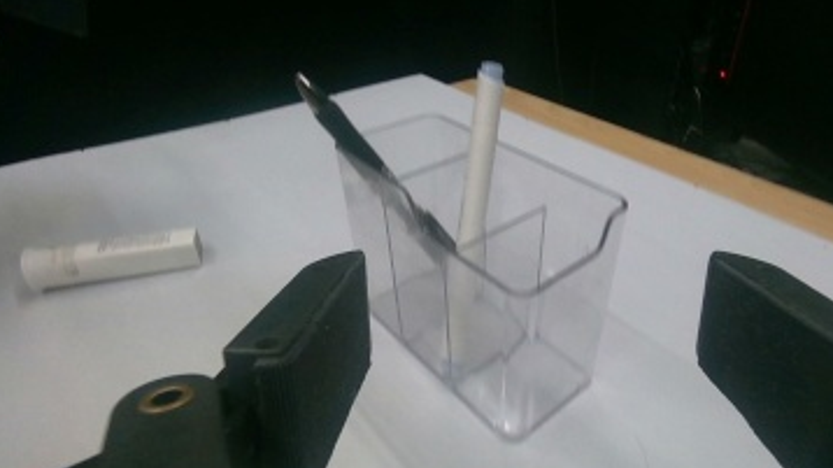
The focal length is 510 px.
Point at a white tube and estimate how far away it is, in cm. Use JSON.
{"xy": [129, 257], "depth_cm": 30.6}
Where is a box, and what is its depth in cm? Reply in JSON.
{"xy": [492, 306], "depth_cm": 18.4}
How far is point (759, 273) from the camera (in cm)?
8.6
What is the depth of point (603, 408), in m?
0.239
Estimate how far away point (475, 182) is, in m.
0.235
